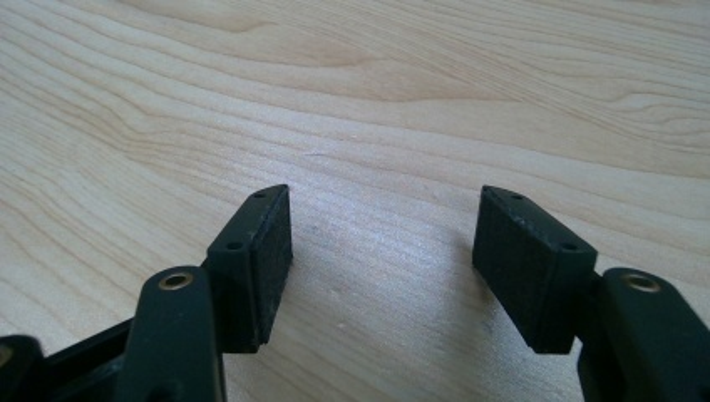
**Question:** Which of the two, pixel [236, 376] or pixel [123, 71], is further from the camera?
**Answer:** Pixel [123, 71].

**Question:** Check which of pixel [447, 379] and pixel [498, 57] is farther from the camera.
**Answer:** Pixel [498, 57].

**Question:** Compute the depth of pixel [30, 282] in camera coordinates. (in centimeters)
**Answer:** 10.7 cm.

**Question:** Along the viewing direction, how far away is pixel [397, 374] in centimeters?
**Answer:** 9.5 cm.

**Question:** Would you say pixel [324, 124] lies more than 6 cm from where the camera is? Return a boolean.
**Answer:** True

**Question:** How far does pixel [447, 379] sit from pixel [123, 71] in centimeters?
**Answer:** 16.5 cm.

